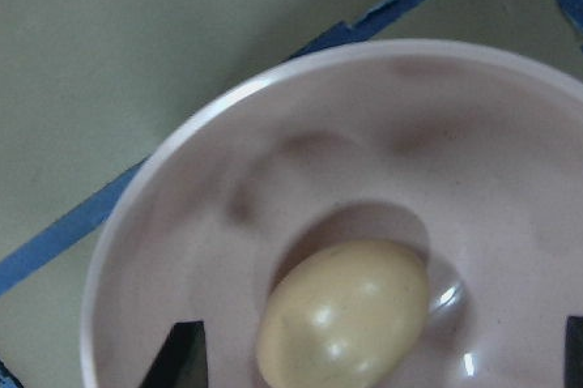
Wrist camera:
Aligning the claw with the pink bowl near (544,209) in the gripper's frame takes 51 mm to the right and 28 mm up.
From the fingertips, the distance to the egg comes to 19 mm.
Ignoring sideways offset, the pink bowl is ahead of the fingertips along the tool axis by 25 mm.
